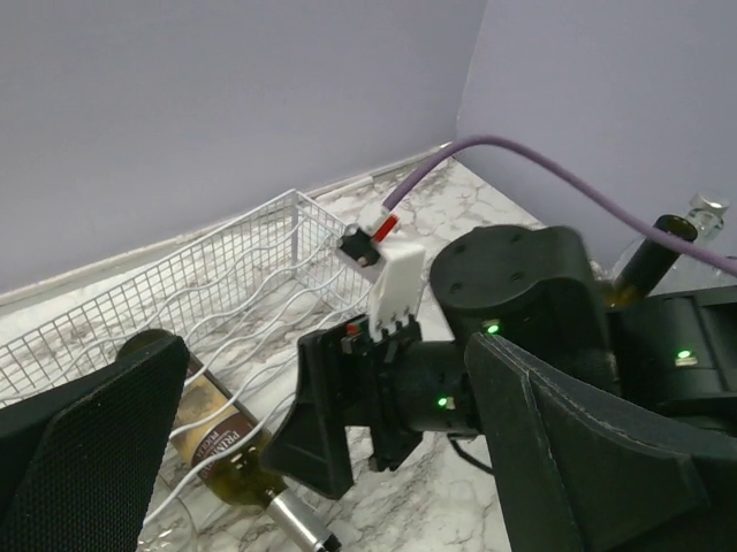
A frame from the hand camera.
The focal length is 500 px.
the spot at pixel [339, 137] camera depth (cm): 81.4
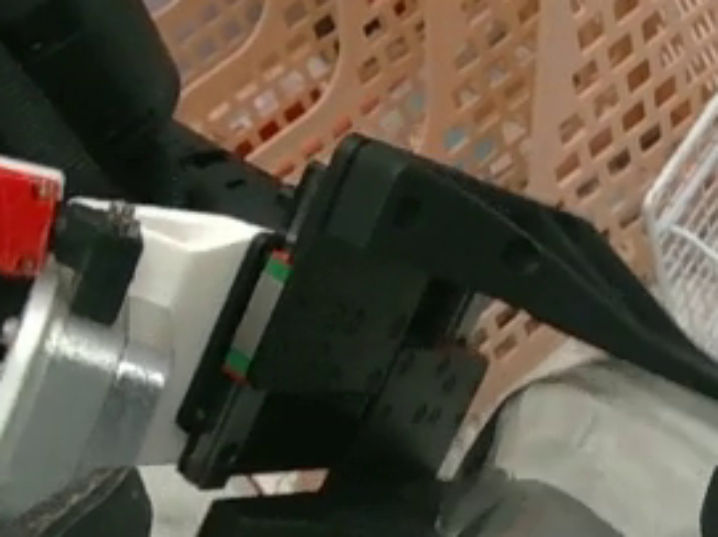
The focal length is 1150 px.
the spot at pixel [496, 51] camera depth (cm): 57.4
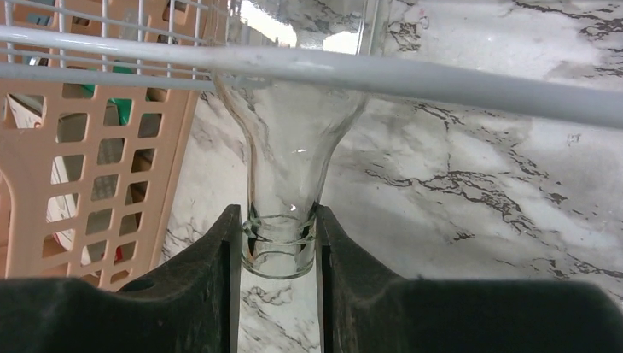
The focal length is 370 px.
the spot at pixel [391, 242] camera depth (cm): 16.9
